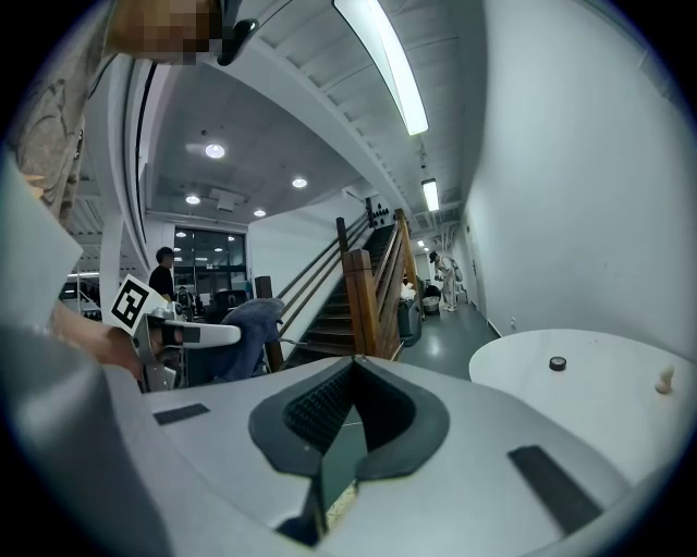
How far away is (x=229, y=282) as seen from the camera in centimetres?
614.5

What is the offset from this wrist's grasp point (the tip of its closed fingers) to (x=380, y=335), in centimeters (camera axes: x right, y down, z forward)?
(21.4, 39.2, 114.2)

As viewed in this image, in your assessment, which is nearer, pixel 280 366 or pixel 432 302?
pixel 280 366

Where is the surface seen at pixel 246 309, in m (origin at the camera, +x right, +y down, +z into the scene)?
(-0.157, 0.045, 0.217)

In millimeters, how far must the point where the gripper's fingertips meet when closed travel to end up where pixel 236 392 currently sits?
69

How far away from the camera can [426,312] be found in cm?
360.0

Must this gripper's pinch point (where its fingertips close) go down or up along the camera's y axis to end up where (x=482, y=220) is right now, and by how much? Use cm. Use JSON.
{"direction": "up", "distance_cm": 84.4}

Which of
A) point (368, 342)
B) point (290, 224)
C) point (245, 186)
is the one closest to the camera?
point (368, 342)

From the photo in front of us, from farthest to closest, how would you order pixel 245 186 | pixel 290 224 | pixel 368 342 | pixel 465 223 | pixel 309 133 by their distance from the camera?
pixel 245 186, pixel 309 133, pixel 465 223, pixel 290 224, pixel 368 342

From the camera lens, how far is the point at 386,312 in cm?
183.8

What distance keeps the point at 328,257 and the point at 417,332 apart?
2095 millimetres

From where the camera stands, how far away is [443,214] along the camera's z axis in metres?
3.60

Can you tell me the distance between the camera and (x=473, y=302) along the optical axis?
3680 mm

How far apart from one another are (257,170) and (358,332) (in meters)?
5.91

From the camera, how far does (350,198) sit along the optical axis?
4537 millimetres

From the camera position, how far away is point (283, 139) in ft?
11.27

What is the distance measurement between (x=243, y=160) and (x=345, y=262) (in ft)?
17.54

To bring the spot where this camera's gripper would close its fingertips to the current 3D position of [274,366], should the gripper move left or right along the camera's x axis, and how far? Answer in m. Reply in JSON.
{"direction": "left", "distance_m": 1.002}

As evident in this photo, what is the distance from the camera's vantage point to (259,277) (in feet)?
6.09

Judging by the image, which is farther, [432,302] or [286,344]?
[432,302]

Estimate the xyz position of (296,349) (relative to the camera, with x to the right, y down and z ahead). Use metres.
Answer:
(-0.794, 0.987, 2.132)

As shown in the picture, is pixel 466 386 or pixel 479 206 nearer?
pixel 466 386

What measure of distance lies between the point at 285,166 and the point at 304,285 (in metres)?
4.39

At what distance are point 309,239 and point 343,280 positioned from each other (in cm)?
104.8

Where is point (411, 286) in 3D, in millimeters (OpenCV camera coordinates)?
(894, 125, 2523)

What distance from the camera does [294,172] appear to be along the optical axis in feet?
15.79

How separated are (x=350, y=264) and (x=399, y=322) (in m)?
1.46
